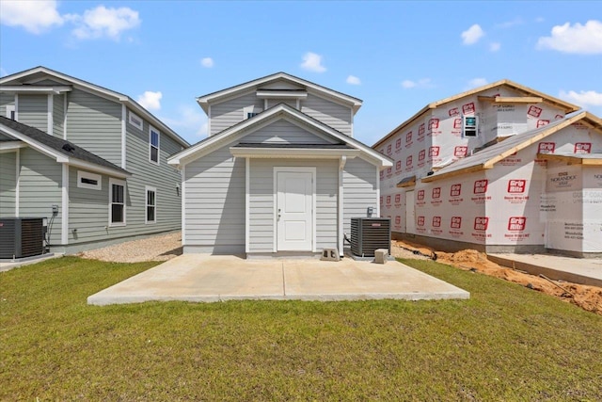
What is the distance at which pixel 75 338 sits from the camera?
3359mm

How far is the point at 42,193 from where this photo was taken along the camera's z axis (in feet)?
30.7

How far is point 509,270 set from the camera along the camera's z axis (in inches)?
307

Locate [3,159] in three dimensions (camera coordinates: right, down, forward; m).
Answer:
(-9.54, -1.33, 9.05)

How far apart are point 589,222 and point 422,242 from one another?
6.12 meters

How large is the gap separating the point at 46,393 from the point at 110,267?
5.77 meters

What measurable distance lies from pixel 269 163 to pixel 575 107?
684 inches

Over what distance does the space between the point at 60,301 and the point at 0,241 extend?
5.42m

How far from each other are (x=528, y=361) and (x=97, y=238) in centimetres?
1294

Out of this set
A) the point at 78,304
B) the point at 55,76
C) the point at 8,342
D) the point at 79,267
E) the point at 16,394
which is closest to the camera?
the point at 16,394

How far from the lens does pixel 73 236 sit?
9.77 metres

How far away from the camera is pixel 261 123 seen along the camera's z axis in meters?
8.52

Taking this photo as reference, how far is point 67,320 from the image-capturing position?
3.89 metres

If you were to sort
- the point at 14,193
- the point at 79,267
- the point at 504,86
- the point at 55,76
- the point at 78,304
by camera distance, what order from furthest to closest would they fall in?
the point at 504,86 > the point at 55,76 > the point at 14,193 > the point at 79,267 > the point at 78,304

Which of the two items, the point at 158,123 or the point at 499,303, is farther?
the point at 158,123

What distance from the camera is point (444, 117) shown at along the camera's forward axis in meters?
14.1

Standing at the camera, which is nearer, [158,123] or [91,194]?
[91,194]

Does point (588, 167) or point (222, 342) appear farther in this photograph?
point (588, 167)

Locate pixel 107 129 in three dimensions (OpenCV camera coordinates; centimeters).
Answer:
(-835, -309, 1220)

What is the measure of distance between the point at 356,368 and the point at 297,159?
235 inches

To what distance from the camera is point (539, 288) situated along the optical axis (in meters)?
6.06

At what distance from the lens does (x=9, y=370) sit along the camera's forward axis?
2.74 metres

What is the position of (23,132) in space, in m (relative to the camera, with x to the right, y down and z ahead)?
(-9.16, -2.26, 9.30)
